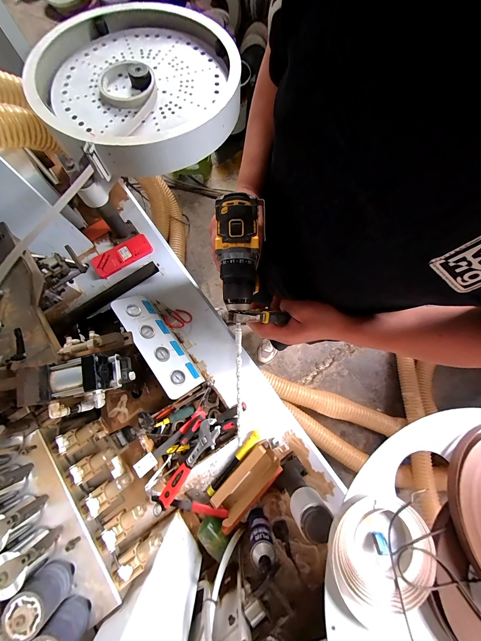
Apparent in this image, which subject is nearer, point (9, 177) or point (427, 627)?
point (427, 627)

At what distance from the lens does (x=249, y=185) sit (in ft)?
1.18

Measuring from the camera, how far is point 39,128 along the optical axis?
763mm

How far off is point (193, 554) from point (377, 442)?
3.664 feet

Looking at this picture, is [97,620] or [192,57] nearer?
[97,620]

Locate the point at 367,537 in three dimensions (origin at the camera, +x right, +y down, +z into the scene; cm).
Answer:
(25.9, 44.4, 48.4)

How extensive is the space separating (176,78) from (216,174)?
101.6cm

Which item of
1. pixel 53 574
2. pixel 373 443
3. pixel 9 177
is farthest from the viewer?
pixel 373 443

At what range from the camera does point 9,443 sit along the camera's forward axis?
503mm

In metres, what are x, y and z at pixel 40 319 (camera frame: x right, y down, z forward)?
(-0.503, -0.001, 0.579)

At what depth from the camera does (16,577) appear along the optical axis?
40.9 cm

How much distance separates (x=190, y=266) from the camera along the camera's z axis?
160.1 centimetres

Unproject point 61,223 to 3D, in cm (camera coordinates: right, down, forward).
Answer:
(-63.5, -34.2, 81.3)

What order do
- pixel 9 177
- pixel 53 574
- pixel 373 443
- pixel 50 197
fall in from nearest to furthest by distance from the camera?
pixel 53 574, pixel 9 177, pixel 50 197, pixel 373 443

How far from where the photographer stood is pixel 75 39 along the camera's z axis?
83.9cm

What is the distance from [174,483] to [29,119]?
49.51 inches

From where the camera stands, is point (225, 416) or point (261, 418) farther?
point (261, 418)

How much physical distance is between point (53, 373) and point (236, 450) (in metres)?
0.59

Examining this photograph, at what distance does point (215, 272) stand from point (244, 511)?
1.23m

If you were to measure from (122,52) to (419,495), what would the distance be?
2.27 meters

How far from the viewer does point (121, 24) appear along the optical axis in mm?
886

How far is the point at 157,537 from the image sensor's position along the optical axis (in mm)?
511

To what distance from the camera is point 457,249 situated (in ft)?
0.64
